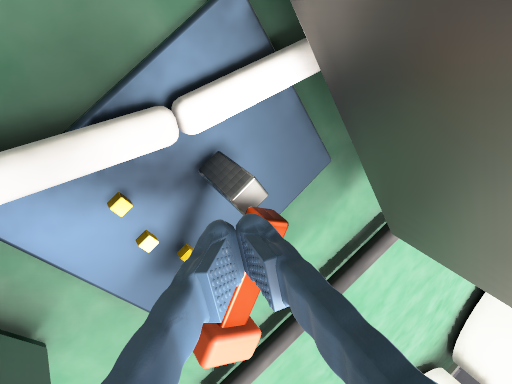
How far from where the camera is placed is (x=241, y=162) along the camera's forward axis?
0.242 metres

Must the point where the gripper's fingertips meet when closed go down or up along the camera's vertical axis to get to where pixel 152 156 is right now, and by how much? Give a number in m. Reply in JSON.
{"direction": "up", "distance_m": 0.048}

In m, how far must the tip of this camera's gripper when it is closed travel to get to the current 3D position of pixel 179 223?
0.075

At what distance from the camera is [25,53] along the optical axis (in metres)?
0.158

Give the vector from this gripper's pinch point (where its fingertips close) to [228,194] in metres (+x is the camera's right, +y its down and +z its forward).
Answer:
(-0.007, -0.025, 0.020)

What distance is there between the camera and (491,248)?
0.184 metres

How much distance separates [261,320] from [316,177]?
6.28 inches

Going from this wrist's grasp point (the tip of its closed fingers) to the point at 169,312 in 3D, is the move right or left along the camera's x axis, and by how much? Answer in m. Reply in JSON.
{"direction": "left", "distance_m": 0.021}

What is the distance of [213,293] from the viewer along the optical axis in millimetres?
135

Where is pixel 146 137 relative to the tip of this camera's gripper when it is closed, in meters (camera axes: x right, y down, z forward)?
(-0.048, -0.054, 0.000)

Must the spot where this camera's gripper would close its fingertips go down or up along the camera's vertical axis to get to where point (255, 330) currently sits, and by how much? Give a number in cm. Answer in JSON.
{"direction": "down", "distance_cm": 5.4}

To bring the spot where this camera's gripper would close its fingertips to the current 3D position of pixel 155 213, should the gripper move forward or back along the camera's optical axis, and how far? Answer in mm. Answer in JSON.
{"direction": "forward", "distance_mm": 47}

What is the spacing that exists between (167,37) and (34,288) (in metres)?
0.168

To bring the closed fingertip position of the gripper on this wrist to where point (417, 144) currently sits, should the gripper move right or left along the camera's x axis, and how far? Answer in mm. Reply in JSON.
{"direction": "right", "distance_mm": 85}

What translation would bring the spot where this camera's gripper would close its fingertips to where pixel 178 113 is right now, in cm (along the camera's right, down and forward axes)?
(-3.3, -6.8, 0.8)

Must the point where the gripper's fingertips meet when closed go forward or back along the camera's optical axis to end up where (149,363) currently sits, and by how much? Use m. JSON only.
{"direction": "back", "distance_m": 0.076}

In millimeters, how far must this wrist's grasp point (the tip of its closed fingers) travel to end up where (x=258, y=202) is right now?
36

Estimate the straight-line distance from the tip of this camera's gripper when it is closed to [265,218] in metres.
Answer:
0.018

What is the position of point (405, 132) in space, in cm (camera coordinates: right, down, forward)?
(7.1, -2.8, 16.2)

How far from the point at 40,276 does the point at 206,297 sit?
0.131 metres
